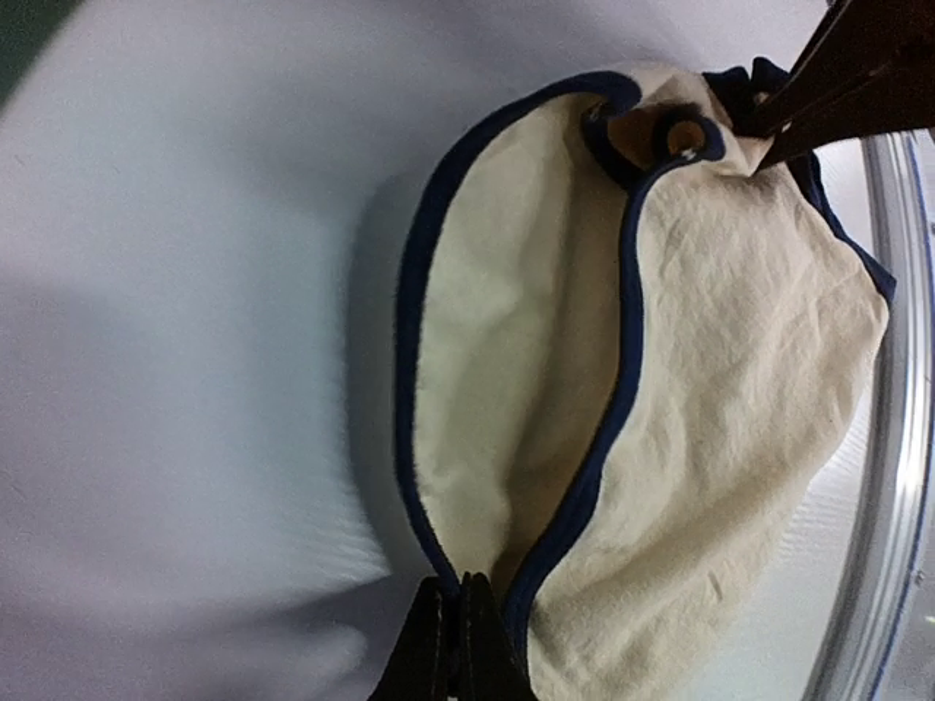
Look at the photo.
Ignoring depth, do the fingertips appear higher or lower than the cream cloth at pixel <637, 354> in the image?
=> The fingertips are lower in the image.
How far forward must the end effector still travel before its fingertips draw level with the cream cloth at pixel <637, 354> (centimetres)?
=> Approx. 4.4 centimetres.
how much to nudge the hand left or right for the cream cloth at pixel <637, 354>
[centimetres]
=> 4.6 centimetres to the right or so.
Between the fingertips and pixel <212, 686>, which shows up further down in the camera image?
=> In the camera image, pixel <212, 686> appears further down.
